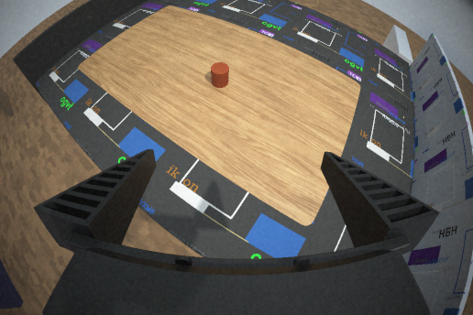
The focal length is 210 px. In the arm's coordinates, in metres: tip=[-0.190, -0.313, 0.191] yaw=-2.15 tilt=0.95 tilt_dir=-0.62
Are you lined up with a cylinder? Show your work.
Cylinder: at (219, 74)
Spot straight below the gripper: (227, 211)
Offset right in the picture ≈ -0.025 m
Offset up in the picture ≈ 0.248 m
Picture right, in the arm's axes = (cos(yaw), sin(yaw)) = (cos(-2.15), sin(-2.15)) = (-0.547, -0.837)
Picture up, in the arm's axes = (-sin(yaw), cos(yaw)) = (0.837, -0.547)
Move = offset right * picture right + offset up * picture up = -0.025 * (-0.547, -0.837) + 0.248 * (0.837, -0.547) = (0.221, -0.115) m
Goal = tip + move = (-0.190, -0.313) + (0.221, -0.115) = (0.031, -0.428) m
Length of the move = sqrt(0.221^2 + (-0.115)^2) = 0.249 m
Lined up (within 0.02 m)? 0.249 >= 0.02, so no
